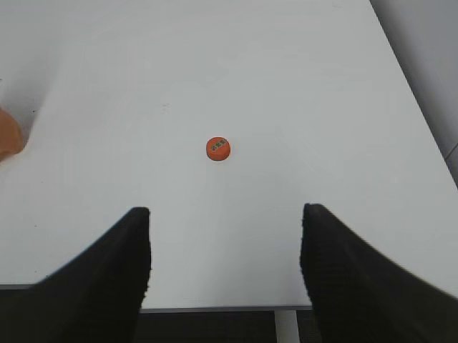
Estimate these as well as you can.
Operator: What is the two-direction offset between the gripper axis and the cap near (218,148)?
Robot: Move the gripper 0.5 cm to the left and 8.5 cm down.
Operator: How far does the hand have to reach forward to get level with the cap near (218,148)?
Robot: 27.6 cm from the fingertips.
